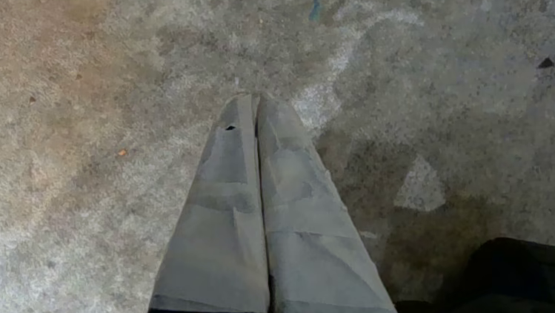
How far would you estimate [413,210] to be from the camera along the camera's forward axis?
0.569 metres

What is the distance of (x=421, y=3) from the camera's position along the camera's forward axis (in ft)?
1.677

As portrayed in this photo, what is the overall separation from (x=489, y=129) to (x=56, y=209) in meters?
0.484

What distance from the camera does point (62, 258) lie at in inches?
20.69

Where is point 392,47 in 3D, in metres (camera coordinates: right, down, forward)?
(0.117, -0.114, 0.519)

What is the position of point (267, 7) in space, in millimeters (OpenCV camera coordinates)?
(-12, -152, 488)

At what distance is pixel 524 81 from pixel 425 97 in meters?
0.107

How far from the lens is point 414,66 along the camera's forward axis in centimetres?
52.8

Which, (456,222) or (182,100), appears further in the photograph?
(456,222)

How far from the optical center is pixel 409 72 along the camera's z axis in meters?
0.530

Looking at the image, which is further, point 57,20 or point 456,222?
point 456,222

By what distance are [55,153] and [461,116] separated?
0.442 meters

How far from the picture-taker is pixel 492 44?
0.535 m

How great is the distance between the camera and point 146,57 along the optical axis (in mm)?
481

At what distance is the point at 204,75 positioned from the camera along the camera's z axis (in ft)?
1.628

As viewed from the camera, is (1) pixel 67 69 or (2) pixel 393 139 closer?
(1) pixel 67 69

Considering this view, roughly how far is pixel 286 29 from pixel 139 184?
229 mm

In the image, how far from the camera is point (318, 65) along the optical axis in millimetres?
513

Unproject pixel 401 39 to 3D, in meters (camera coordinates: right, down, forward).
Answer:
(0.127, -0.122, 0.518)

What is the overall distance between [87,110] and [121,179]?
0.281 feet

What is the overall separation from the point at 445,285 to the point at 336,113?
241mm
